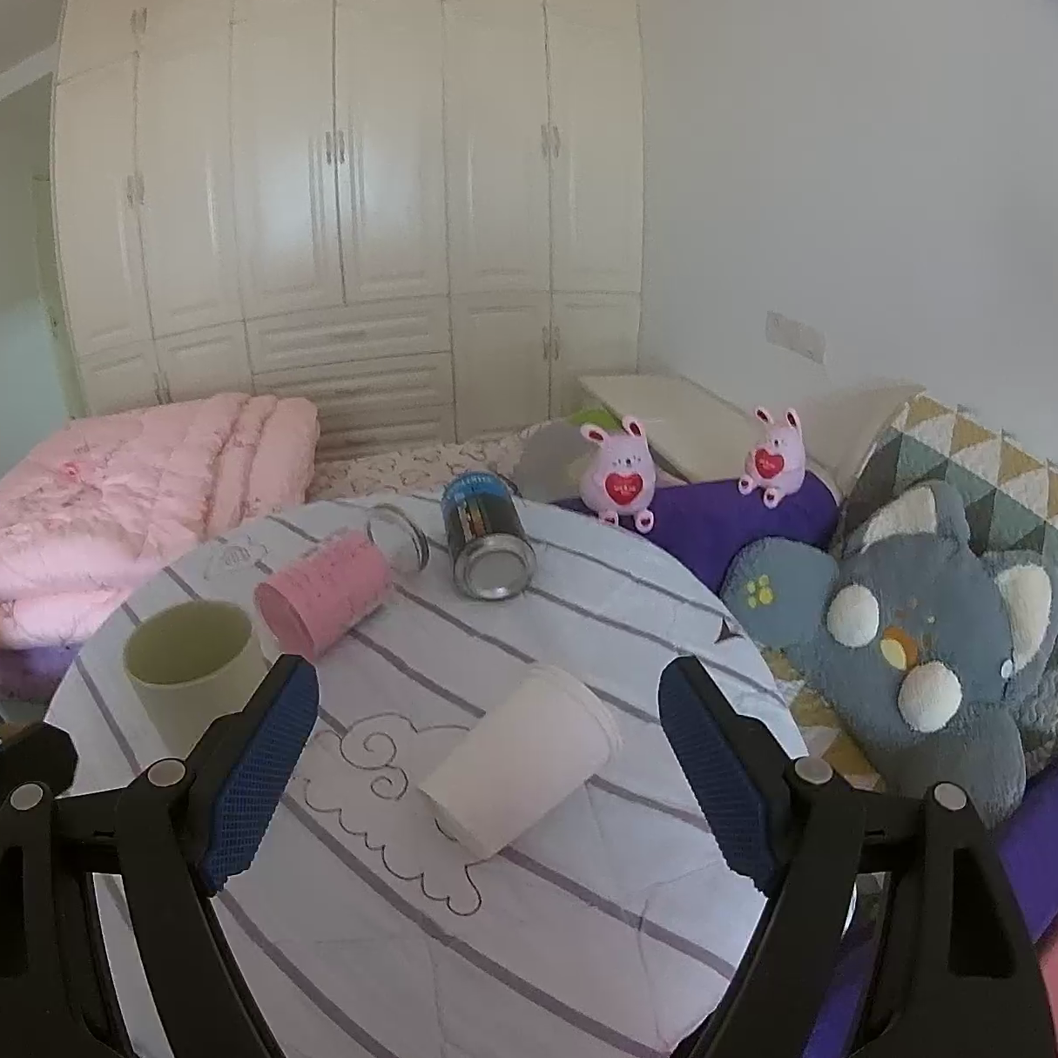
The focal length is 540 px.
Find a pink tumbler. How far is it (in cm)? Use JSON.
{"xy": [328, 589], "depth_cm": 36.7}
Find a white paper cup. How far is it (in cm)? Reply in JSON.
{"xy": [550, 735], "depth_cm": 25.2}
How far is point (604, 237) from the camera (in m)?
1.908
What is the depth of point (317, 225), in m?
1.705
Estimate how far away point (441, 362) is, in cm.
205.4
